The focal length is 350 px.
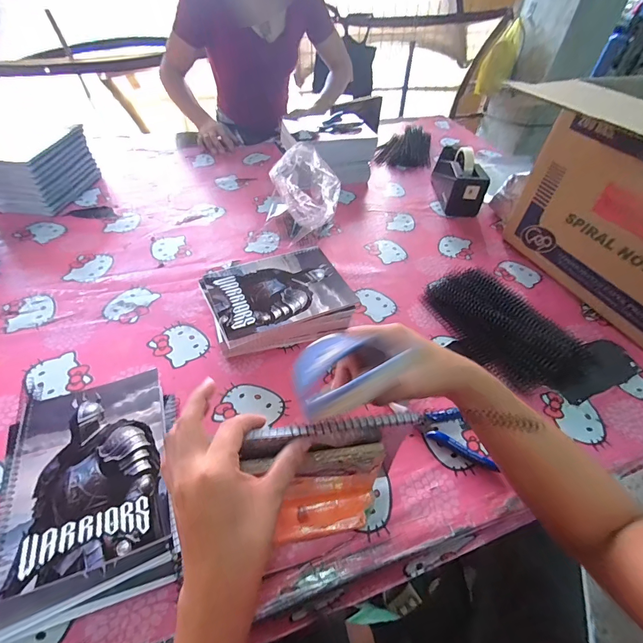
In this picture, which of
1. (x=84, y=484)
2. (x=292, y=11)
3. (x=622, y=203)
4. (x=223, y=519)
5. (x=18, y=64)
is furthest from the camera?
(x=18, y=64)

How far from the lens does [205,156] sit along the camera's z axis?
100.4 cm

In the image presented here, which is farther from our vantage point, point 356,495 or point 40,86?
point 40,86

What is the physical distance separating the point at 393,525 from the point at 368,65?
1960mm

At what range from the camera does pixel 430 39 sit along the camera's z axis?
5.905 ft

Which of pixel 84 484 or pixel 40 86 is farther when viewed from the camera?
pixel 40 86

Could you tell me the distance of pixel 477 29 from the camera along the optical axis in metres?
1.830

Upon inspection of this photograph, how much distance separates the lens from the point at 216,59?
3.745 ft

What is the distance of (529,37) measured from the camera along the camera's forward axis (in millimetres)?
1851

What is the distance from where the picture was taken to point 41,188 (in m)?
0.727

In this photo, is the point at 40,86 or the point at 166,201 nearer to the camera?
the point at 166,201

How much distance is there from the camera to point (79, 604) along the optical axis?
0.310 m

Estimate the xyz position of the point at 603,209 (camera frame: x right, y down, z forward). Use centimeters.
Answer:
(46.9, -18.6, 59.2)

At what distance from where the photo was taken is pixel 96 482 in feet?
1.183

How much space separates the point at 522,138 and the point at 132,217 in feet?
7.117

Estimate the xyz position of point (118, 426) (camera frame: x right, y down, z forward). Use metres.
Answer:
(-0.228, 0.119, 0.400)

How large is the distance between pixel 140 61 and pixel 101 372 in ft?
4.929

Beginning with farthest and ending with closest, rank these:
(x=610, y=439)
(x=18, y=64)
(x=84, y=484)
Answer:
(x=18, y=64) → (x=610, y=439) → (x=84, y=484)

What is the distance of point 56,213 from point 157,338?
468 mm

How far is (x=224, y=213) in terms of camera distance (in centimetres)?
80.4

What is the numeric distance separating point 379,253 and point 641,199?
415 millimetres

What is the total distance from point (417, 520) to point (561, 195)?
61.6 cm

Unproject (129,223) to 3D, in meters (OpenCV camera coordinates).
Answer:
(-0.409, -0.209, 0.755)
